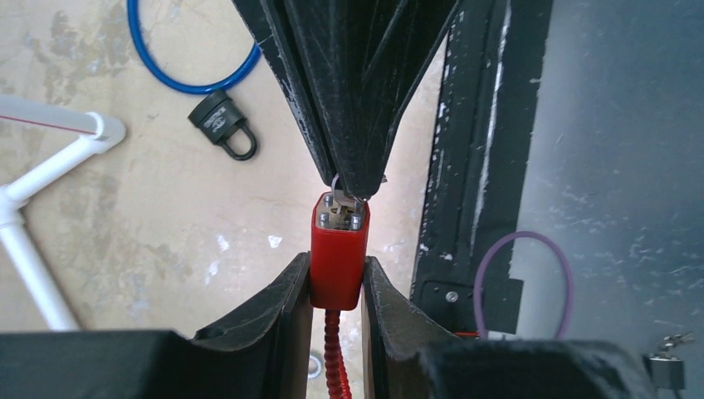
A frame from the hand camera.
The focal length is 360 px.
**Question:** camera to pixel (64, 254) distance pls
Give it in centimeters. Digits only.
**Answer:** 48.6

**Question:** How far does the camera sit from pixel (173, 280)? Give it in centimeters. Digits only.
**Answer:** 47.2

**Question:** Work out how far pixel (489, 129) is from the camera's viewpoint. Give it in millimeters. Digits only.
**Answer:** 423

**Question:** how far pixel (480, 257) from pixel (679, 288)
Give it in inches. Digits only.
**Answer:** 8.9

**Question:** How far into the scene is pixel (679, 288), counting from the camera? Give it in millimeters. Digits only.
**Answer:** 406

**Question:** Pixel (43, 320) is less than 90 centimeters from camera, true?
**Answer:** Yes.

